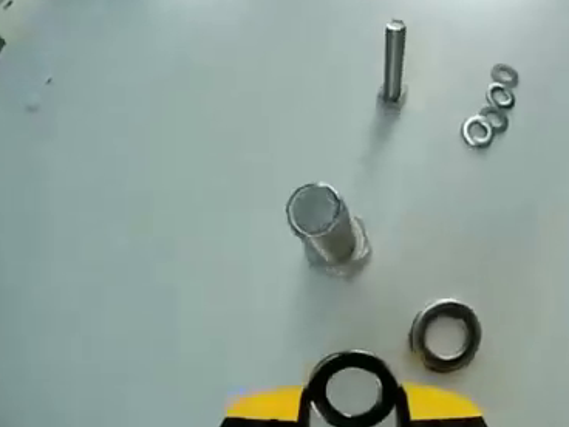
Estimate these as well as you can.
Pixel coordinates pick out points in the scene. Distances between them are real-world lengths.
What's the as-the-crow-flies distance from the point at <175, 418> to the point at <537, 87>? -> 317 mm
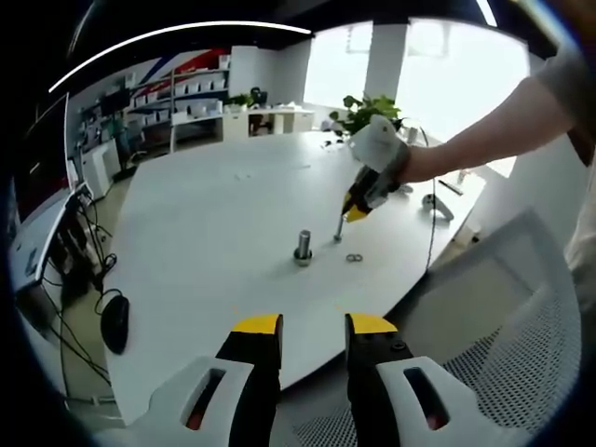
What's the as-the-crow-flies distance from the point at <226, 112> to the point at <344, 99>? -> 2736 mm
